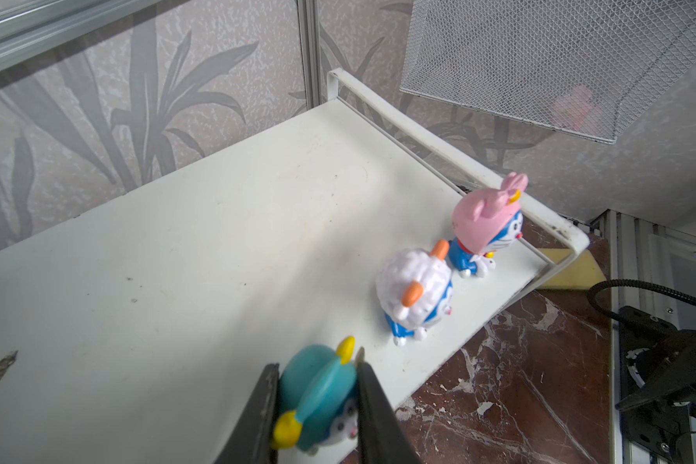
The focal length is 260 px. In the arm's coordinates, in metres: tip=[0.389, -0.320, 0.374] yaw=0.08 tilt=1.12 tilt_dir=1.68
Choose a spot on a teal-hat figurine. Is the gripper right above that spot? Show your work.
Teal-hat figurine: at (314, 395)
Where the gripper would land: (318, 380)
Error right in the picture ≈ 0.000 m
Error up in the picture ≈ -0.007 m
Picture right, in the arm's axes = (cos(yaw), sin(yaw)) = (cos(0.08), sin(0.08)) = (0.997, 0.080)
Picture up, in the arm's axes = (-sin(yaw), cos(yaw)) = (-0.080, 0.997)
Move = error right × picture right + error up × picture up = 0.000 × (0.997, 0.080) + (-0.007) × (-0.080, 0.997) = (0.001, -0.007) m
New position = tip + move = (0.389, -0.320) + (0.001, -0.007) = (0.390, -0.327) m
Length of the move = √(0.001² + (-0.007)²) = 0.007 m
Lined up (within 0.02 m)? 0.007 < 0.02, so yes
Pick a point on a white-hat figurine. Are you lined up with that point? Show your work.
White-hat figurine: at (413, 291)
Where the gripper would land: (318, 380)
Error right in the picture ≈ 0.035 m
Error up in the picture ≈ 0.022 m
Picture right, in the arm's axes = (cos(yaw), sin(yaw)) = (cos(0.08), sin(0.08)) = (0.997, 0.080)
Picture up, in the arm's axes = (-sin(yaw), cos(yaw)) = (-0.080, 0.997)
Move = error right × picture right + error up × picture up = 0.035 × (0.997, 0.080) + 0.022 × (-0.080, 0.997) = (0.033, 0.025) m
New position = tip + move = (0.389, -0.320) + (0.033, 0.025) = (0.422, -0.295) m
Length of the move = √(0.033² + 0.025²) = 0.041 m
Lined up (within 0.02 m)? 0.041 ≥ 0.02, so no
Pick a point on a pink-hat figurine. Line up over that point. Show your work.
Pink-hat figurine: at (482, 227)
Where the gripper would land: (318, 380)
Error right in the picture ≈ 0.072 m
Error up in the picture ≈ 0.051 m
Picture right, in the arm's axes = (cos(yaw), sin(yaw)) = (cos(0.08), sin(0.08)) = (0.997, 0.080)
Picture up, in the arm's axes = (-sin(yaw), cos(yaw)) = (-0.080, 0.997)
Move = error right × picture right + error up × picture up = 0.072 × (0.997, 0.080) + 0.051 × (-0.080, 0.997) = (0.068, 0.057) m
New position = tip + move = (0.389, -0.320) + (0.068, 0.057) = (0.457, -0.263) m
Length of the move = √(0.068² + 0.057²) = 0.089 m
Lined up already (within 0.02 m)? 0.089 ≥ 0.02, so no
